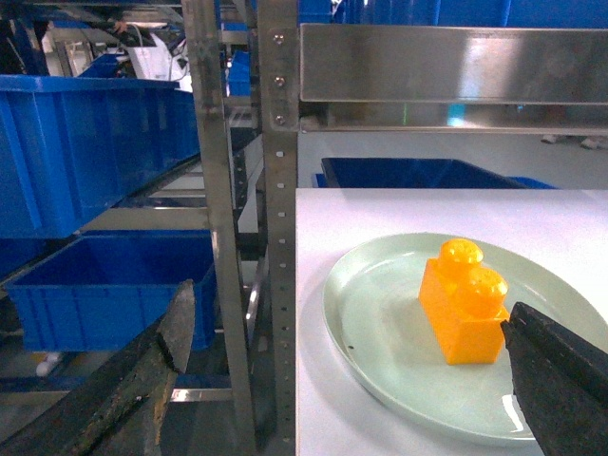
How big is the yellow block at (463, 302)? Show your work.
Actual size ≈ 7.8 cm
Opposite edges: (461, 238), (465, 363)
Apparent size = √((465 − 461)² + (363 − 238)²) = 125 px
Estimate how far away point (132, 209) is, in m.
0.571
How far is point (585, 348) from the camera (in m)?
0.084
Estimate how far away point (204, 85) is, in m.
0.497
